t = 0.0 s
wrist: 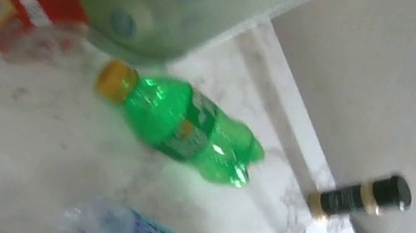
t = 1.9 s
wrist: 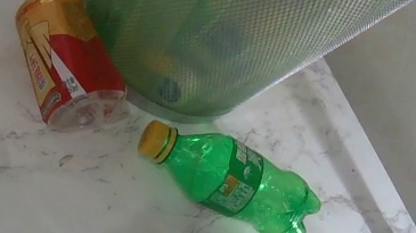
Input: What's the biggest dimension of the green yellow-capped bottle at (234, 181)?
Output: 153 mm
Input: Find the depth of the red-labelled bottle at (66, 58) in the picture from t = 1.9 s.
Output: 312 mm
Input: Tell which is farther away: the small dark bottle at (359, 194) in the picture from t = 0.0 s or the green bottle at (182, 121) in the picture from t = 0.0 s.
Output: the small dark bottle
